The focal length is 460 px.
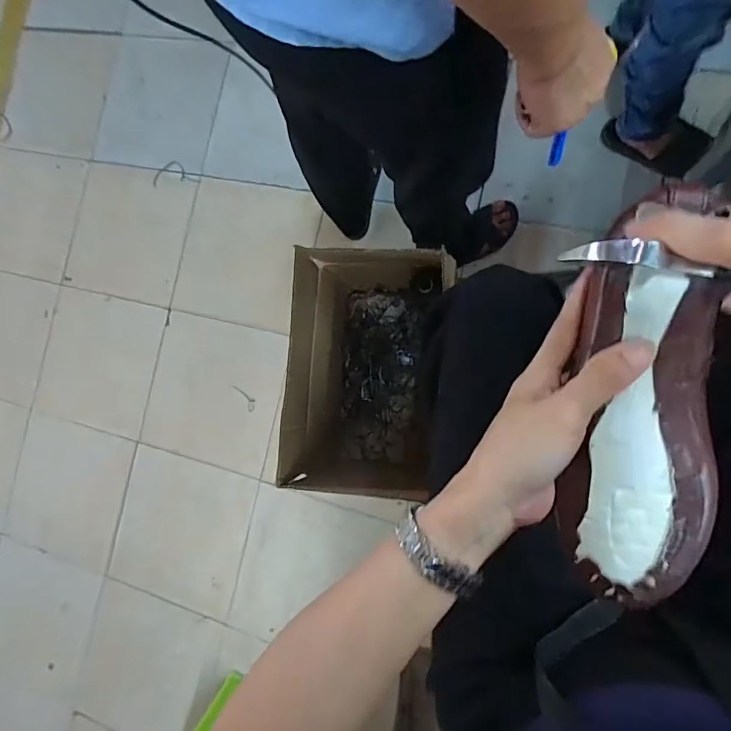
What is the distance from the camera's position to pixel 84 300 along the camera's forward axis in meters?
1.415

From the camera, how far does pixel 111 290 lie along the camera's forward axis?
1396mm

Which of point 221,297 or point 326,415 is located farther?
point 221,297

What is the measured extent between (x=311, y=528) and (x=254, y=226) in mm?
890

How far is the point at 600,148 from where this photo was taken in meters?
1.074

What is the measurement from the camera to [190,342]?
140.1 centimetres

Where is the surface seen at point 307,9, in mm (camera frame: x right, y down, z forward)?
(-41, -253, 327)

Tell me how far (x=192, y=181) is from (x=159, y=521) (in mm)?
1004

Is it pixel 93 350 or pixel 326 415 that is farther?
pixel 93 350

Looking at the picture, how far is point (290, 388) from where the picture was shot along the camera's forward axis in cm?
86.3

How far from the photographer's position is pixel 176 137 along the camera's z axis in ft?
4.447

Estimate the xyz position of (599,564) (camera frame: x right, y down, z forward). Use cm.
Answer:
(13.4, 11.4, 26.4)

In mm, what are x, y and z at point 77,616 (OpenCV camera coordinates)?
(-867, 757, 1389)

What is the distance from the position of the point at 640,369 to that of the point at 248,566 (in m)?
1.259

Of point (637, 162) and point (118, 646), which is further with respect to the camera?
point (118, 646)

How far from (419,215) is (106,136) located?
1.130m

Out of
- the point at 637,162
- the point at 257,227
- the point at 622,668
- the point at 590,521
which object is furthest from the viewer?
the point at 257,227

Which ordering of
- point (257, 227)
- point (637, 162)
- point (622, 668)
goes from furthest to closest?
point (257, 227)
point (637, 162)
point (622, 668)

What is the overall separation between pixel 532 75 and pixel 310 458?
819 millimetres

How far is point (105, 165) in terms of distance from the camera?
1380 millimetres

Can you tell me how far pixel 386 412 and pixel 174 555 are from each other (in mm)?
773

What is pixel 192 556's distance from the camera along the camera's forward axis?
126.5 centimetres

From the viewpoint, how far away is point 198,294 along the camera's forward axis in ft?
4.539
